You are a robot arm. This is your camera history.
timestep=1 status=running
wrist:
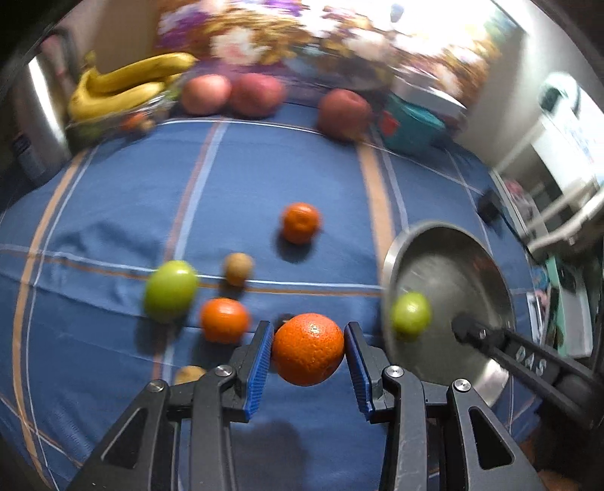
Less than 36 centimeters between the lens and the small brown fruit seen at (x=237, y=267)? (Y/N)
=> Y.
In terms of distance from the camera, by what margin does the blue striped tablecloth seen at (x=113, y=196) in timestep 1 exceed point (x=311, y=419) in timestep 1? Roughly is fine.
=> Approx. 3 centimeters.
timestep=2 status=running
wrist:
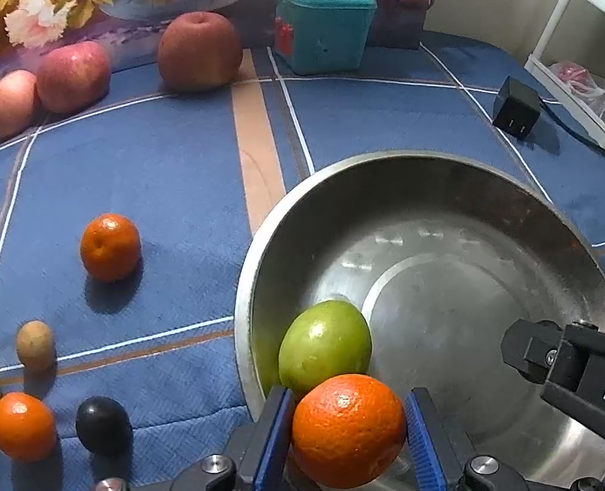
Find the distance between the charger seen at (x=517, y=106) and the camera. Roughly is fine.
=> Approx. 29 centimeters.
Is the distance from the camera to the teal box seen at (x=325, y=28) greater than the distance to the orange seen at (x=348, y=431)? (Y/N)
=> Y.
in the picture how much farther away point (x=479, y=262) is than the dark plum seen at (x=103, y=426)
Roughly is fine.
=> Approx. 9 centimeters.
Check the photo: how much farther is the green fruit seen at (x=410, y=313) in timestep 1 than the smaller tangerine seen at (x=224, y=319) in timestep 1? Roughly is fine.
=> Approx. 3 centimeters.
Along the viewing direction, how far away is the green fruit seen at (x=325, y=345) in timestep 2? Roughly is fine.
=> Approx. 14 centimeters.
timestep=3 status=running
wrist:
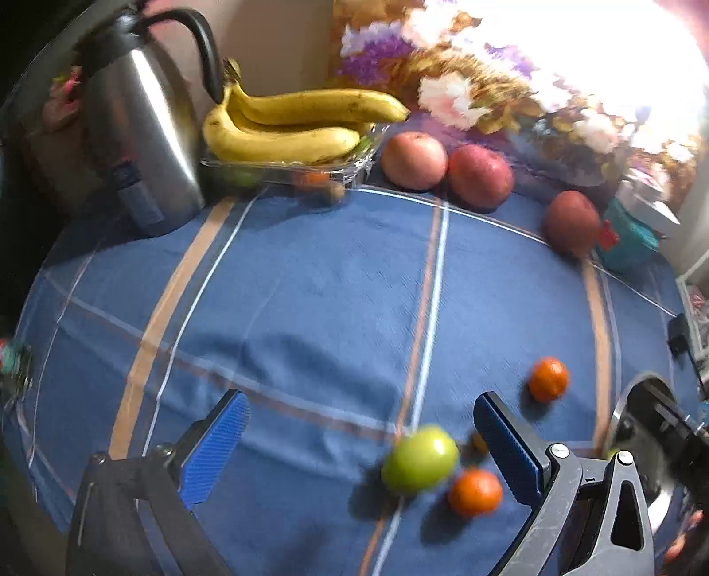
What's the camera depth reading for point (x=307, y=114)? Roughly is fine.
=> Approx. 22 centimeters.
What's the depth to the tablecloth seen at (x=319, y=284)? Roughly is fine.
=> Approx. 22 centimeters.
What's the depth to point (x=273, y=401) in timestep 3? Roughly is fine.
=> Approx. 18 centimeters.
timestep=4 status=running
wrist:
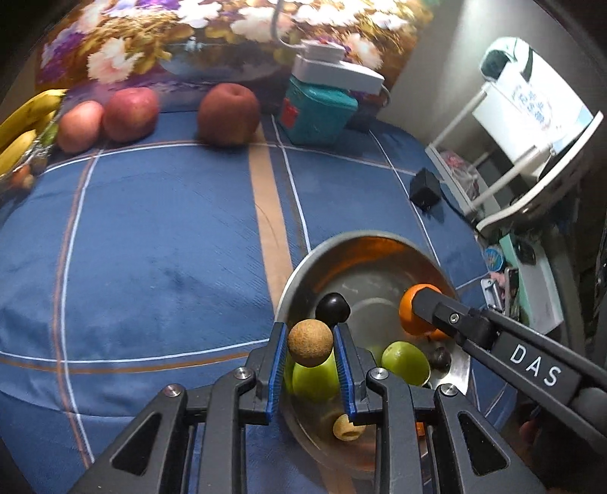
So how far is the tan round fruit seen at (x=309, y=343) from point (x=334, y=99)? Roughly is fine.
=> Approx. 27 centimeters.
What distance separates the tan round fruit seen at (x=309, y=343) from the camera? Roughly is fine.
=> Approx. 11 centimeters.
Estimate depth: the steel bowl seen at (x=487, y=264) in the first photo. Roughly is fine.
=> Approx. 25 centimeters.
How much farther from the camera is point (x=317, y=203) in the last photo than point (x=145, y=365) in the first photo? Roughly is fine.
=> 11 centimeters.
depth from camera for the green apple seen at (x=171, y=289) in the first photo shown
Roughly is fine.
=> Approx. 14 centimeters.
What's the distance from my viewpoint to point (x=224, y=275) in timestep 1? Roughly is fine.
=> Approx. 18 centimeters.
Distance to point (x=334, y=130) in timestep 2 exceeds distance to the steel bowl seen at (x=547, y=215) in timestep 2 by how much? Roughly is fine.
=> Approx. 7 centimeters.
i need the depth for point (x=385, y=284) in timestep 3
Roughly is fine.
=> Approx. 23 centimeters.
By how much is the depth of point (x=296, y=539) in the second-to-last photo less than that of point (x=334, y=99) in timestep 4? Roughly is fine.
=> 9 centimeters.
